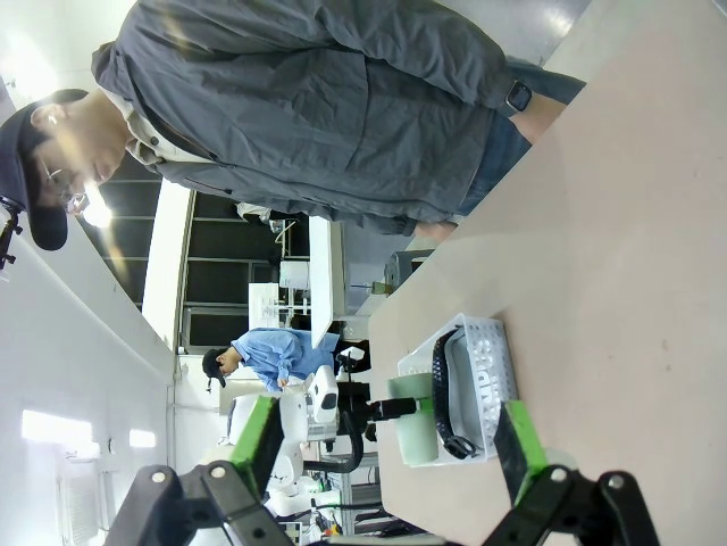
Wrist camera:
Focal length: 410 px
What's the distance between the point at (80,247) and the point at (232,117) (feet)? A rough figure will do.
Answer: 9
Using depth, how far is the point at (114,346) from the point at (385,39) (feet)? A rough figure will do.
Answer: 12
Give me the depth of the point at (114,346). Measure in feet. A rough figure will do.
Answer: 10
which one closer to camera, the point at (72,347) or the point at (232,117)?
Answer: point at (232,117)
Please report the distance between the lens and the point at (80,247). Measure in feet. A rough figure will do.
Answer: 8
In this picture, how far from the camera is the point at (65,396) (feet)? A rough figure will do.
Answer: 7
